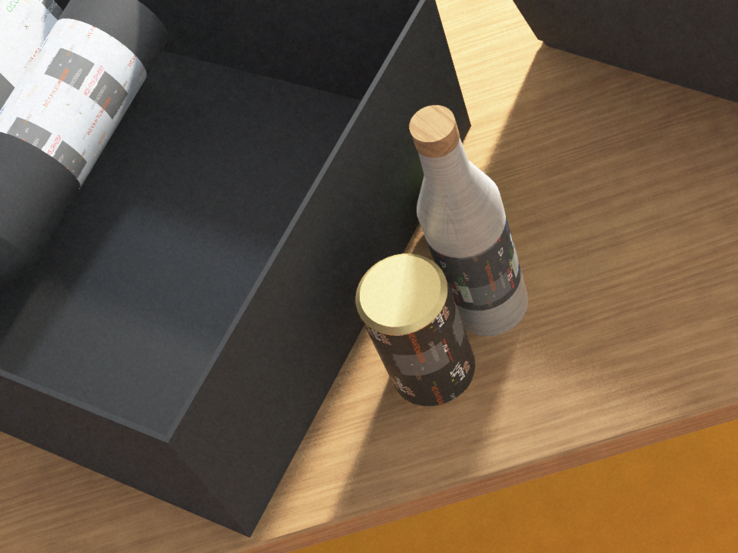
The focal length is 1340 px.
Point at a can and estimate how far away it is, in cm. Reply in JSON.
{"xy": [417, 329], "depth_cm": 92.1}
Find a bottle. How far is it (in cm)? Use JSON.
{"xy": [467, 228], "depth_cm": 92.2}
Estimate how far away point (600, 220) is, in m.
1.073
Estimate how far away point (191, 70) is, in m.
1.265
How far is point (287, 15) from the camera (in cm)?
113.2
